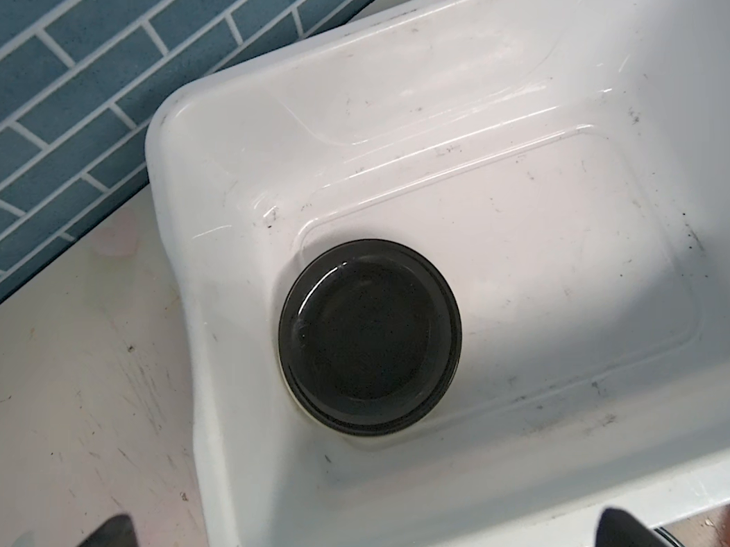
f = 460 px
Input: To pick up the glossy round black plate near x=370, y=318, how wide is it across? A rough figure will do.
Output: 15 centimetres
